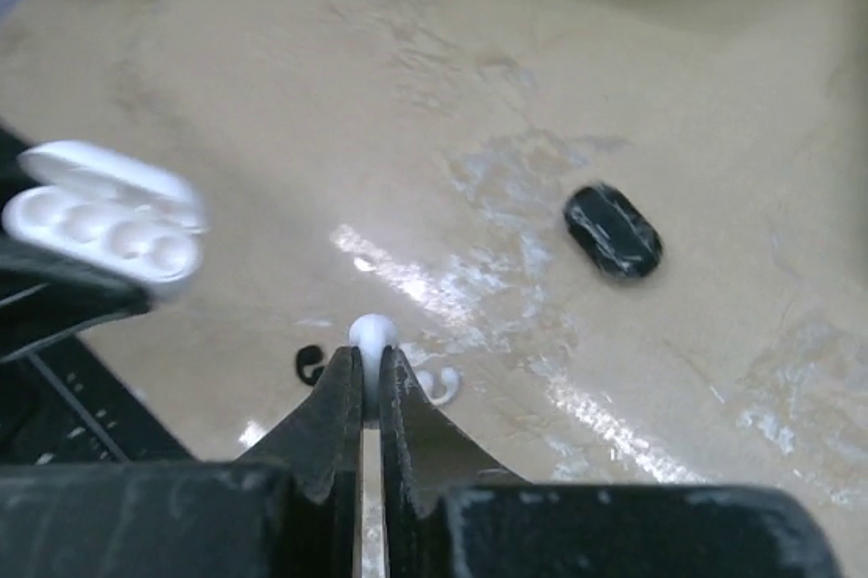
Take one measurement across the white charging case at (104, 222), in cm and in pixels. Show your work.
True size ~ 3.9 cm
Edge pixels: (88, 262), (132, 158)
Size in pixels = sqrt((132 - 88)**2 + (262 - 158)**2) = 113 px
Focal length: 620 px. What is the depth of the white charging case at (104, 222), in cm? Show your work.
Distance = focal length * true size / size in pixels = 620 * 3.9 / 113 = 21.4 cm
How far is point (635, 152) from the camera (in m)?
0.399
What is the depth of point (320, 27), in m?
0.501
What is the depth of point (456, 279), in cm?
40.0
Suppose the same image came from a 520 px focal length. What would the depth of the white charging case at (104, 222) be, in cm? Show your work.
Distance = focal length * true size / size in pixels = 520 * 3.9 / 113 = 17.9 cm
